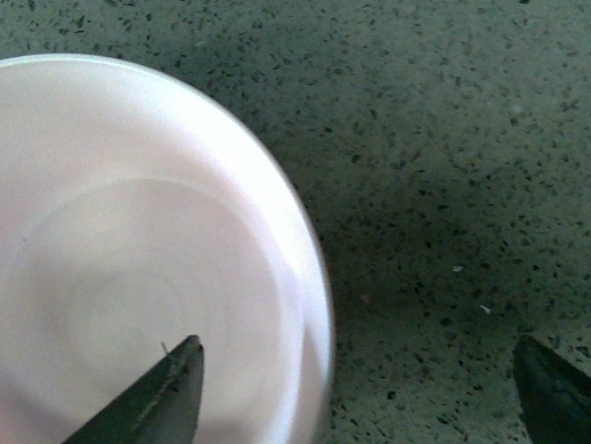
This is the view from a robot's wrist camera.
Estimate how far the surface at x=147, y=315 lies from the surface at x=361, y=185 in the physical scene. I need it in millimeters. 70 millimeters.
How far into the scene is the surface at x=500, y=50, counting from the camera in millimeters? 134 millimeters.
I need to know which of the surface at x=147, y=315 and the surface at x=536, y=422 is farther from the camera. The surface at x=147, y=315.
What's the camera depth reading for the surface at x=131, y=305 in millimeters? 128 millimeters.
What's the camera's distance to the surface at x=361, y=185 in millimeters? 132 millimeters.
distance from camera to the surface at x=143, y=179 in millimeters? 133 millimeters.
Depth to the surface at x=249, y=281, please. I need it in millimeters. 125 millimeters.
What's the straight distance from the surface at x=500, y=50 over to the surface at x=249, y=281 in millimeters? 100 millimeters.
